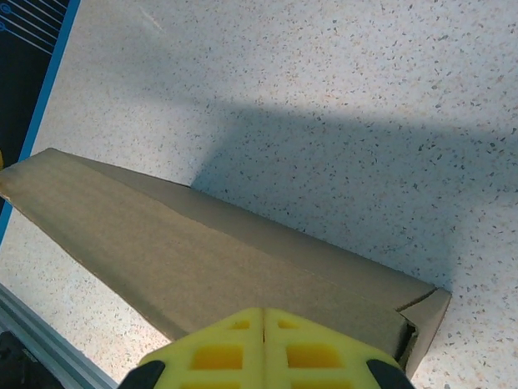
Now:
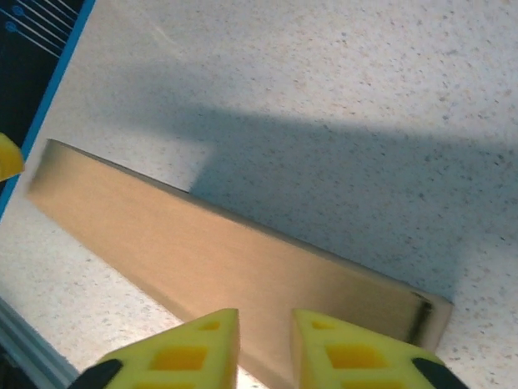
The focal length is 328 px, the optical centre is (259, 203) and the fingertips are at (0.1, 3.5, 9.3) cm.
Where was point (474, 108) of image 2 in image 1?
[466, 96]
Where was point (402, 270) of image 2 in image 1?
[398, 260]
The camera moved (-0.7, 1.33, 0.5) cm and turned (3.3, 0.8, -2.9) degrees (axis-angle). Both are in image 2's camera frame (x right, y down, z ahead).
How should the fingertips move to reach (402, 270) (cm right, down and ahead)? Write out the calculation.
In image 1: (398, 260)
Lens distortion: small
Without the rotation = (398, 260) rotated by (-3.3, -0.8, 2.9) degrees = (391, 286)
Parallax in y = 286 - 270 = 16 px
Pixels from centre = 286 - 203 = 83 px
Depth = (focal length * move down - pixels from centre * move ahead) / parallax = (328 * 1.33 - 83 * 0.5) / 16 = (436.24 - 41.5) / 16 = 394.74 / 16 = 24.7 cm
Right of the camera = (x - centre x) * depth / focal length = (402 - 259) * 24.7 / 328 = 10.8 cm
Down from the camera = (y - centre y) * depth / focal length = (270 - 203) * 24.7 / 328 = 5.0 cm
Offset = (right, down, depth) - fingertips = (10.8, 5.0, 24.7) - (0.1, 3.5, 9.3) = (10.7, 1.5, 15.4) cm
Is that point where the fingertips would close? no
